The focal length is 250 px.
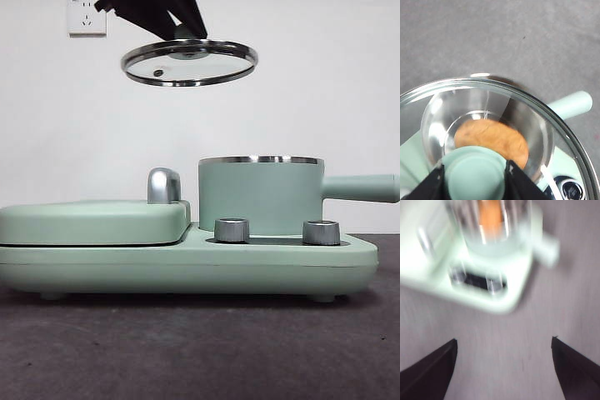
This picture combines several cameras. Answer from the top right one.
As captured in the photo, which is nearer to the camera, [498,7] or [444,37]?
[444,37]

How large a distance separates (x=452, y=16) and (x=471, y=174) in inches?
20.39

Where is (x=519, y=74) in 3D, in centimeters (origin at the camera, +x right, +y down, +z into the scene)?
(3.8, -5.1, 51.2)

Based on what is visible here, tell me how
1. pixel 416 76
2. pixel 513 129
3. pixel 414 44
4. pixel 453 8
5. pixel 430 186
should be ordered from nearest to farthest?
pixel 430 186
pixel 513 129
pixel 416 76
pixel 414 44
pixel 453 8

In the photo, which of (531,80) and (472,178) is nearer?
(472,178)

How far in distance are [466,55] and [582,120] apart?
0.26 metres

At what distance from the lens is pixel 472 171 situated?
109 mm

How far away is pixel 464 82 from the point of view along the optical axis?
0.18 metres

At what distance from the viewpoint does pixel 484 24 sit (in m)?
0.57

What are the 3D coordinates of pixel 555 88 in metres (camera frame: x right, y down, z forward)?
(0.110, -0.024, 0.510)

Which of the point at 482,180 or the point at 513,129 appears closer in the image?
the point at 482,180

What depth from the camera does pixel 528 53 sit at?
0.55 metres

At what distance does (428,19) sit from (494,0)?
169mm

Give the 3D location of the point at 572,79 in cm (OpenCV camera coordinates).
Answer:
(14.7, -4.1, 52.7)

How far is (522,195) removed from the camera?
88 mm

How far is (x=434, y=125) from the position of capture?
17.8cm

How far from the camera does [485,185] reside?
107 millimetres

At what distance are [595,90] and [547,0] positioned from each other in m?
0.27

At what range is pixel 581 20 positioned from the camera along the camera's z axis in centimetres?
62.4

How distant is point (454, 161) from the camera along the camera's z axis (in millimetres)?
112

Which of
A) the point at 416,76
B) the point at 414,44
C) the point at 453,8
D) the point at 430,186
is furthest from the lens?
the point at 453,8

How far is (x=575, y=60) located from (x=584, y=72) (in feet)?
0.11

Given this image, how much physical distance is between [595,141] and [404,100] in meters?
0.39
